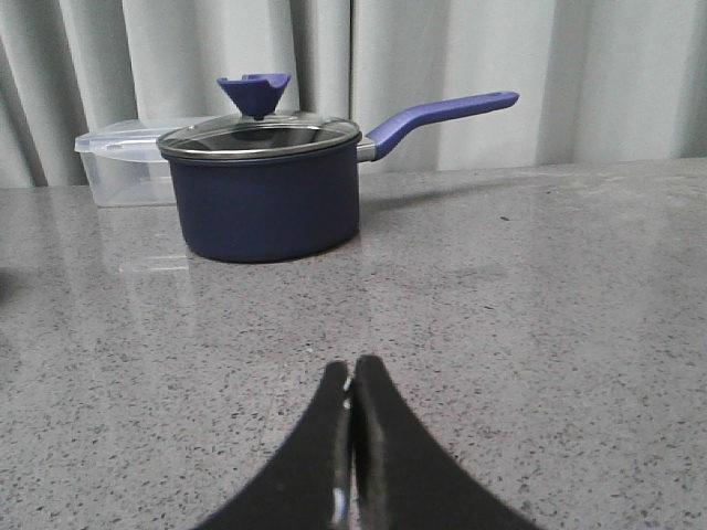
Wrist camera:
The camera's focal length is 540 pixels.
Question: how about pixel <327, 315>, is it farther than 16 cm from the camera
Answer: Yes

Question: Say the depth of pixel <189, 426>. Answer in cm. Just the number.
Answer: 25.5

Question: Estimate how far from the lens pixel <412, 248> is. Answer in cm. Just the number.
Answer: 44.0

